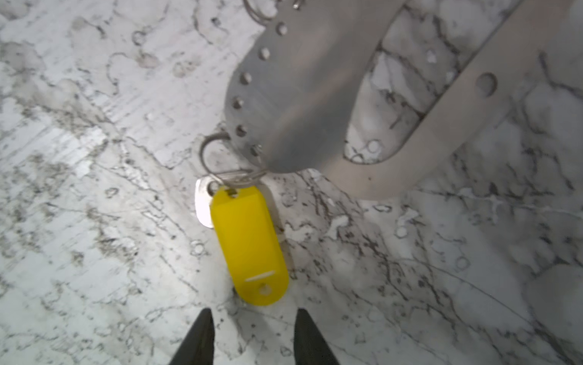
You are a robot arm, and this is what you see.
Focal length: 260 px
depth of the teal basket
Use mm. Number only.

not visible

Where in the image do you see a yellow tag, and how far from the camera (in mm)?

x=248, y=244, 97 mm

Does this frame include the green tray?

nope

